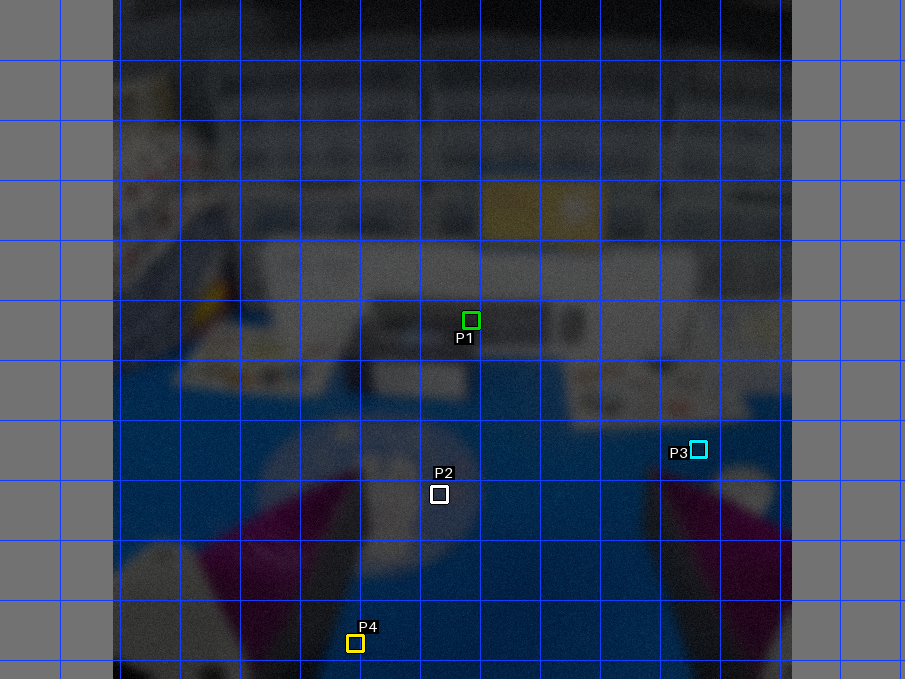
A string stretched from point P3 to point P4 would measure 382 mm.
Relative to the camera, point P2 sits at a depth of 514 mm.
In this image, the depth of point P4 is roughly 384 mm.
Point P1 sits 682 mm from the camera.
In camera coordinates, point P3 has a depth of 543 mm.
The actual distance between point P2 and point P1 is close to 241 mm.
